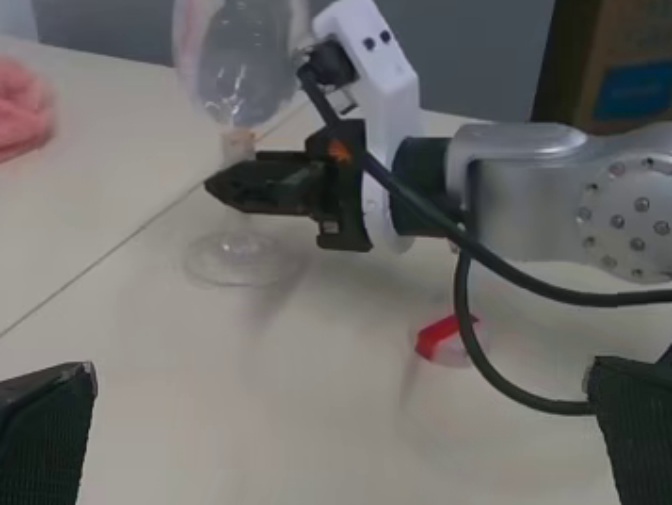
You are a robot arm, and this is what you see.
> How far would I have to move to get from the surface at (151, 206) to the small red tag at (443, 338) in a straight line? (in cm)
About 22.7 cm.
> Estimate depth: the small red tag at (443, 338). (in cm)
About 35.9 cm.
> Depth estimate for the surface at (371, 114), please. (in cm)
About 33.5 cm.
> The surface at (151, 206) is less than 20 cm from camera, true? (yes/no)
No.
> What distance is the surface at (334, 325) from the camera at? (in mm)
About 371 mm.
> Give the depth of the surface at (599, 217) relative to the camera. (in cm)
About 30.7 cm.
